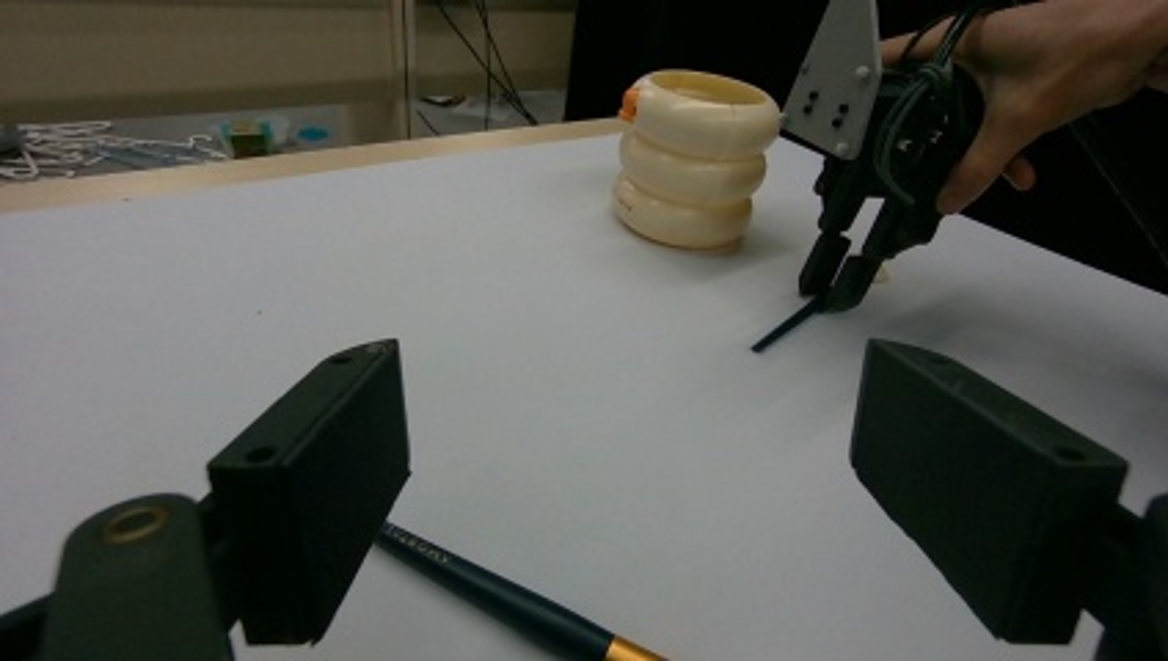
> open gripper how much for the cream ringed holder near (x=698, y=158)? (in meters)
Looks like 0.099 m.
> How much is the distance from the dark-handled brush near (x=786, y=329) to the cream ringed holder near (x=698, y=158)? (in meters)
roughly 0.119 m
